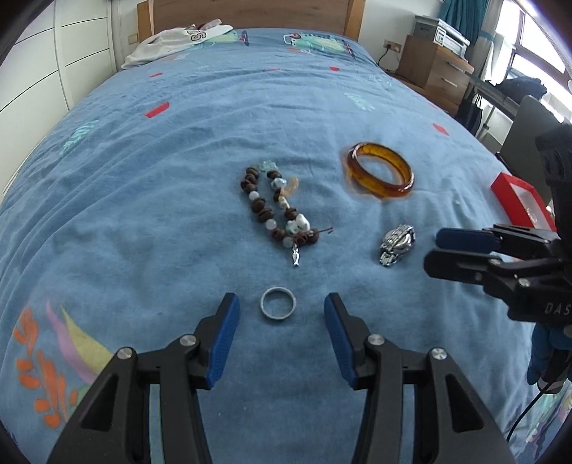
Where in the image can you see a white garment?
[176,42]

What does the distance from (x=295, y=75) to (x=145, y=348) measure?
0.532 metres

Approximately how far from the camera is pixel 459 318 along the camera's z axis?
124 millimetres

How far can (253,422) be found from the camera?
0.084m

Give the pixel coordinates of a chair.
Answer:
(527, 123)

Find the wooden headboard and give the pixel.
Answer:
[245, 11]

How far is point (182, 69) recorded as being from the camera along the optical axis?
1.518 ft

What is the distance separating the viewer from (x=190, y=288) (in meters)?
0.123

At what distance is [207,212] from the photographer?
15.5cm

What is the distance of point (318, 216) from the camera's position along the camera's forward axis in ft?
0.543

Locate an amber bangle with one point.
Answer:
[381, 170]

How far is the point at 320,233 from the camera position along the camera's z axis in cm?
15.8

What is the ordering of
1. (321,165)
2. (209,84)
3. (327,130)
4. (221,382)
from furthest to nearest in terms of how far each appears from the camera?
(209,84)
(327,130)
(321,165)
(221,382)

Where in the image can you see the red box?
[519,198]

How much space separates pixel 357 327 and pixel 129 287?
0.136 meters

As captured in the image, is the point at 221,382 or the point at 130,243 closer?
the point at 221,382

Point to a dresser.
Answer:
(433, 65)

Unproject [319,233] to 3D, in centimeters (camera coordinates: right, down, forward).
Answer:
(2.4, 0.1, 15.8)

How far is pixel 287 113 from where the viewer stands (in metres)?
0.257

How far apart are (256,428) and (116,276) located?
0.425 ft

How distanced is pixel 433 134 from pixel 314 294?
40.1 centimetres

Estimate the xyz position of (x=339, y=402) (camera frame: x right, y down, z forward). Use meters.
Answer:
(0.030, 0.095, 0.094)

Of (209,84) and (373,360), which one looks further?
(209,84)
